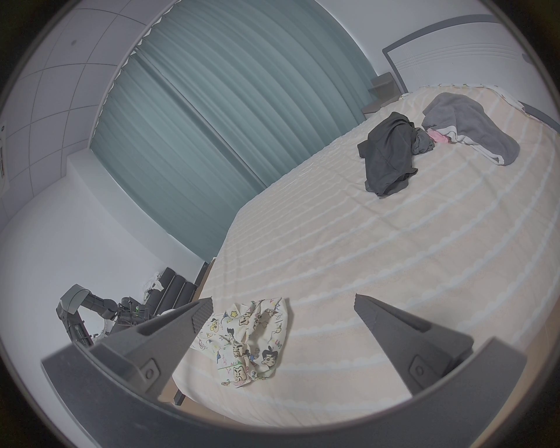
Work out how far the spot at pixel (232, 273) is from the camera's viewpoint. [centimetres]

69.3 centimetres

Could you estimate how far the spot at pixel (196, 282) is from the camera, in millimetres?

2085 millimetres

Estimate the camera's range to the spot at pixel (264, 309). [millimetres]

364 millimetres

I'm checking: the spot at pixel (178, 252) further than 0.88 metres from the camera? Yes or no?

Yes

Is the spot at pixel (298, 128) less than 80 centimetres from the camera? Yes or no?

No

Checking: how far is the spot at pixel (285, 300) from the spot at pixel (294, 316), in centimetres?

6.0 centimetres

